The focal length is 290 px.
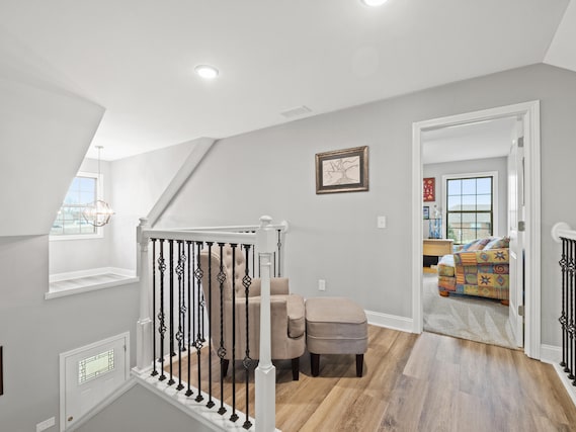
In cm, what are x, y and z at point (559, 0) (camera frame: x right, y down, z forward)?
(155, -123, 165)

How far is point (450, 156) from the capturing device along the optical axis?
613cm

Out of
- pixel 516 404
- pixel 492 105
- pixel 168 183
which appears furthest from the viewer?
pixel 168 183

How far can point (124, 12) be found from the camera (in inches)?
71.2

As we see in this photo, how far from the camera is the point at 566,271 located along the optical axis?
6.82 ft

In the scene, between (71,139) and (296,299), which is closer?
(296,299)

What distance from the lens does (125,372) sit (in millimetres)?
4922

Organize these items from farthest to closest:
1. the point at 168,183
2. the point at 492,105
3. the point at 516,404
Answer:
the point at 168,183 → the point at 492,105 → the point at 516,404

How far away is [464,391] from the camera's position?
1.91m

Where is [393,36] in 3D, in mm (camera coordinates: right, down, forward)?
(734, -1247, 2022)

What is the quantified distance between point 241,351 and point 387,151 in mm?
2344

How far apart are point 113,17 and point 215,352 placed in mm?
2530

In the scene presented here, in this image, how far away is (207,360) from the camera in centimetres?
244

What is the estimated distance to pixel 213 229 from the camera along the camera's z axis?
310cm

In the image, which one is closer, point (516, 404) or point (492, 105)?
point (516, 404)

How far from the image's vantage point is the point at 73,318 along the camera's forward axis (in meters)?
4.13

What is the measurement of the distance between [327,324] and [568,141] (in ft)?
7.50

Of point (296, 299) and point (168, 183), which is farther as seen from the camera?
point (168, 183)

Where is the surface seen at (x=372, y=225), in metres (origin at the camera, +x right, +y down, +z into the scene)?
(0.91, 0.10, 3.13)

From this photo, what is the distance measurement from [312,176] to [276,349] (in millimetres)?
2130

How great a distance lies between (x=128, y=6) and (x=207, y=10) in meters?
0.46

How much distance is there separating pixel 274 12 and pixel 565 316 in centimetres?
287

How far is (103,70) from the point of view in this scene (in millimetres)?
2491
